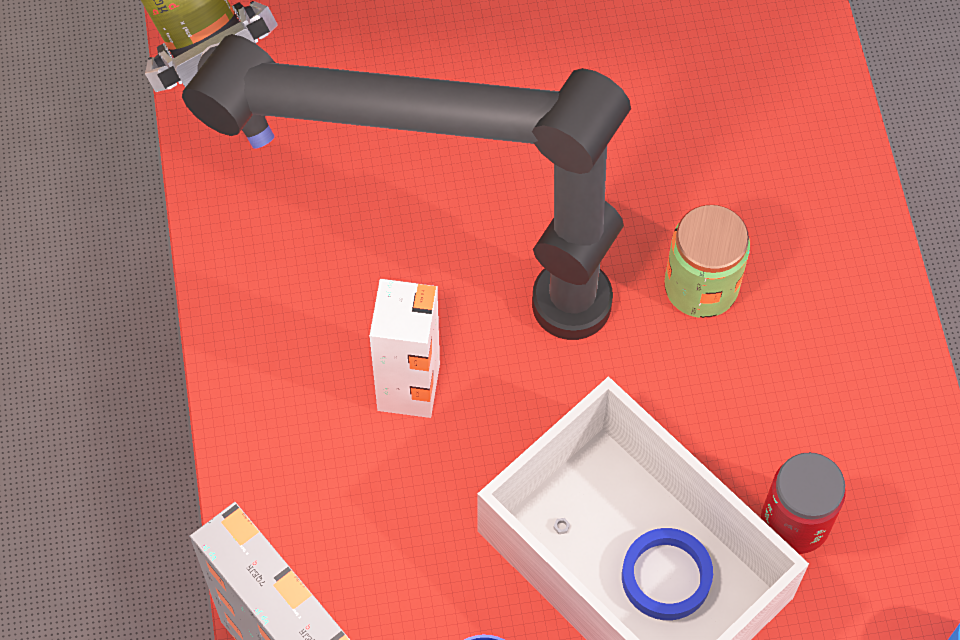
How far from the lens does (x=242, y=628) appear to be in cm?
215.3

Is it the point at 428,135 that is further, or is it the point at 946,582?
the point at 428,135

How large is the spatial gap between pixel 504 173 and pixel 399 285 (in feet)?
1.150

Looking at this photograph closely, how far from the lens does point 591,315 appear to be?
2.415 metres

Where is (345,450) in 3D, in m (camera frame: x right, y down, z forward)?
(-0.155, 0.150, 2.379)

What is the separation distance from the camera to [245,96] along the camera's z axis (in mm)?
2136

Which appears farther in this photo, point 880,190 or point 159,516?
point 159,516

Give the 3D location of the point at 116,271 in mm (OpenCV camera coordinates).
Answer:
(-605, -81, 3440)

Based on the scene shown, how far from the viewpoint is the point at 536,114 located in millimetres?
2067

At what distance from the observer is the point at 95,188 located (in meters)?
3.507

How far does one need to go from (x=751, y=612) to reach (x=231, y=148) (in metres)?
0.872

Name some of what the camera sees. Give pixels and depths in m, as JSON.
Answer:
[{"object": "jar", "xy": [707, 261], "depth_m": 2.339}]

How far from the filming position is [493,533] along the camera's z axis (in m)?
2.289

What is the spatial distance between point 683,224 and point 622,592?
42.3 centimetres

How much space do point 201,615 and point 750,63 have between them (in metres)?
1.240

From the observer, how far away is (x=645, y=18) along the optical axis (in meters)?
2.634

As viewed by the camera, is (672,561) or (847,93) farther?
(847,93)

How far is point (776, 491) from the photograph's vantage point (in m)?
2.244
